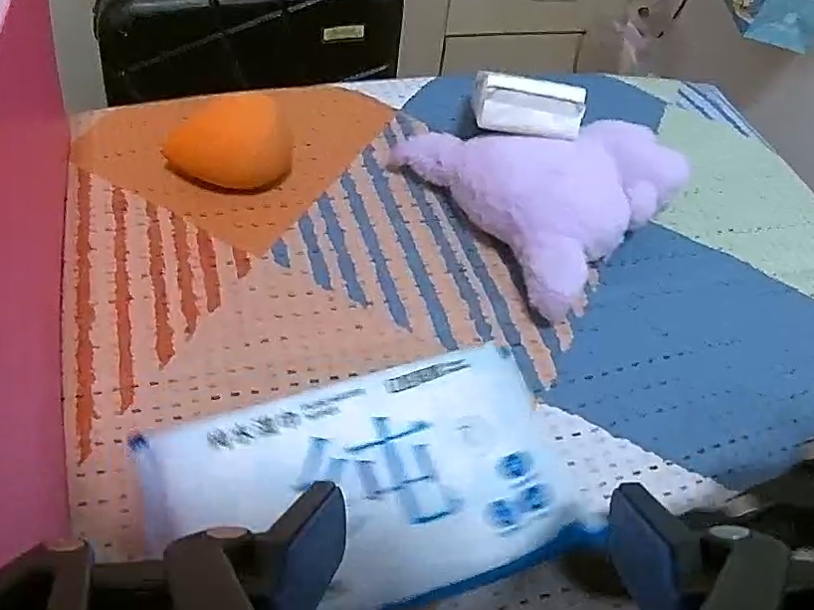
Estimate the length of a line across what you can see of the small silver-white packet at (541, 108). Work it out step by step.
Physical size ≈ 4.6 cm
Opposite edges: (470, 99), (584, 114)
Apparent size = √((584 - 470)² + (114 - 99)²) = 115 px
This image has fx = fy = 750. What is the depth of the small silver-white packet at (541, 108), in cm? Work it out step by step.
Depth = focal length × physical size / apparent size = 750 × 4.6 / 115 = 30.0 cm
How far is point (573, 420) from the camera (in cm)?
25.1
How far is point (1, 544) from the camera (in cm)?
12.4
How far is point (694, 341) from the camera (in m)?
0.285
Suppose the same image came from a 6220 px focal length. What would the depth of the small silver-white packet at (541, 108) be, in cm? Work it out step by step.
Depth = focal length × physical size / apparent size = 6220 × 4.6 / 115 = 248.8 cm
